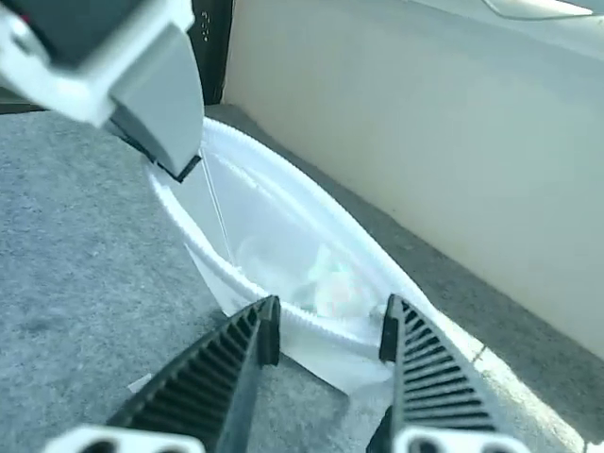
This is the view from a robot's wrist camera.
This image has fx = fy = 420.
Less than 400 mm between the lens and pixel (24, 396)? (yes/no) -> Yes
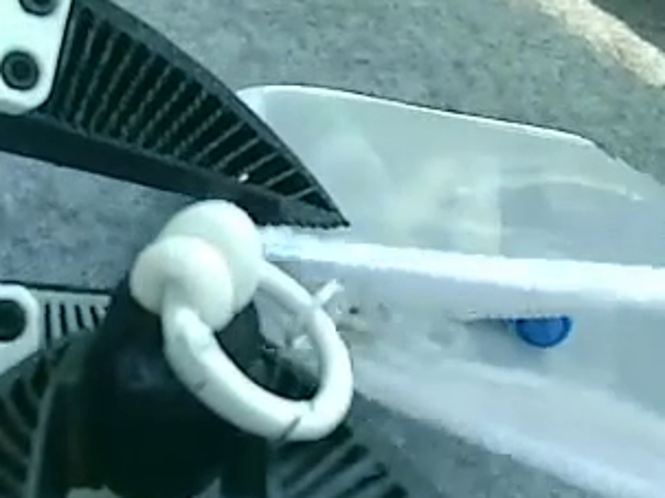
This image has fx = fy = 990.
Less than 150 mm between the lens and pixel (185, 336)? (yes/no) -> Yes
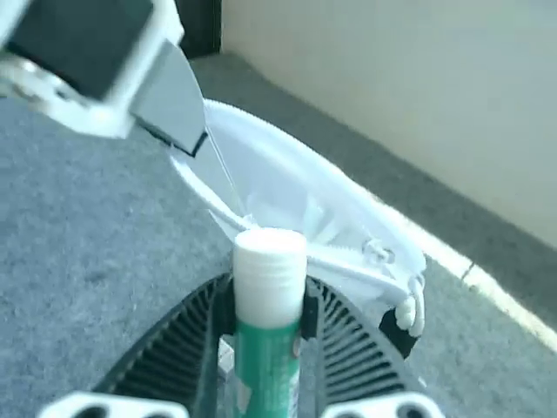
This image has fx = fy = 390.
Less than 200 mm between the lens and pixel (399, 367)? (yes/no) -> Yes
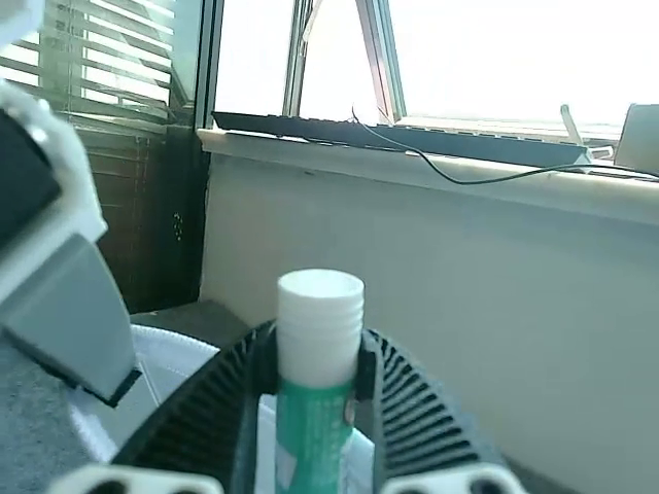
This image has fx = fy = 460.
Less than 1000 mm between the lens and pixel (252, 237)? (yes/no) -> Yes
